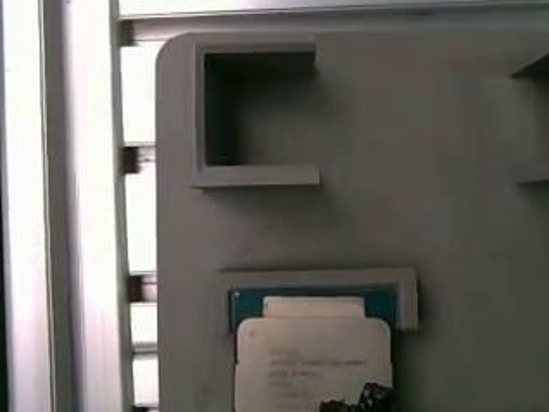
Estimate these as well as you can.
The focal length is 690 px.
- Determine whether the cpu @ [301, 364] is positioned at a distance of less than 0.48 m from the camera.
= yep
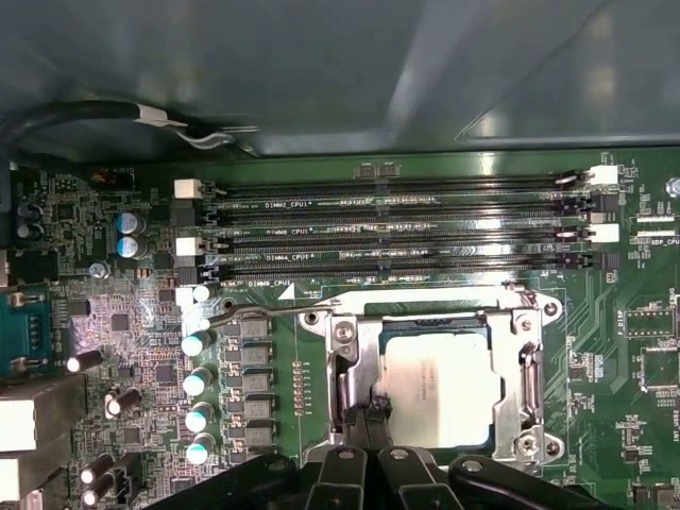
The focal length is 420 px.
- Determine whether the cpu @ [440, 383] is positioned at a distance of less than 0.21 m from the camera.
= yep
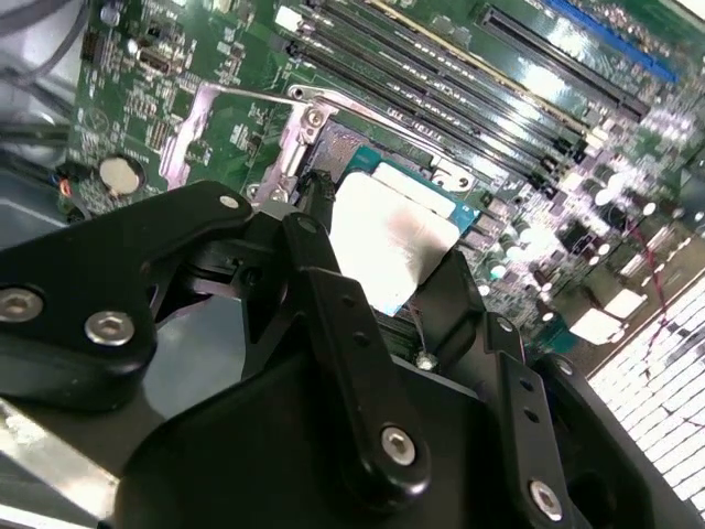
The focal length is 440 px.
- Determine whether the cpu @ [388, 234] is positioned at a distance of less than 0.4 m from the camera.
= yep
